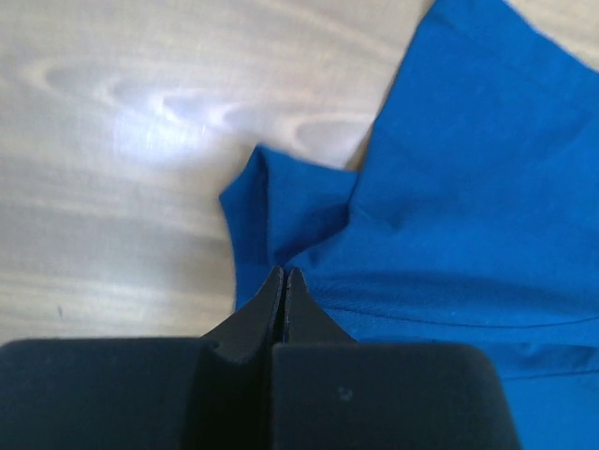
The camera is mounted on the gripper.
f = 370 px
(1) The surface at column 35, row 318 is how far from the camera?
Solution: Maybe 17.3 centimeters.
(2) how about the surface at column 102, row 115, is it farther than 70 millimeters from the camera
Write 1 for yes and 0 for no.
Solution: 1
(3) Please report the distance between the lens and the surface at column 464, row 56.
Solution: Roughly 19.6 centimeters from the viewpoint.
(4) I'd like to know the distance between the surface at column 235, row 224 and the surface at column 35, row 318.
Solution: About 10.5 centimeters, straight-line.
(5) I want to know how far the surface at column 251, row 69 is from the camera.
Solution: Somewhere near 17.5 centimeters.
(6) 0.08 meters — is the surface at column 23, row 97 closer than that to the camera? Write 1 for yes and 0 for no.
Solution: 0
